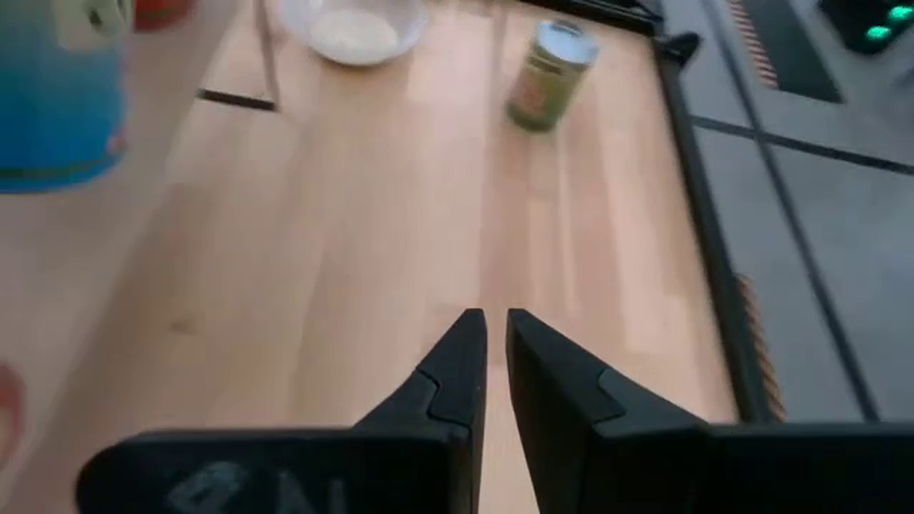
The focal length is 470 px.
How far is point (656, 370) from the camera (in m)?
0.41
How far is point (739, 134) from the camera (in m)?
2.12
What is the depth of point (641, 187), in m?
0.53
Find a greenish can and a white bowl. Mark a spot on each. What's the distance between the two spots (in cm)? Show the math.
Greenish can: pixel (563, 49), depth ≈ 45.8 cm
White bowl: pixel (319, 27), depth ≈ 51.7 cm
Gap in the image plane ≈ 26.5 cm
Depth gap = 51.7 - 45.8 = 5.9 cm
Distance = sqrt(gap in the image plane^2 + depth gap^2) = sqrt(26.5^2 + 5.9^2) = 27.1 cm
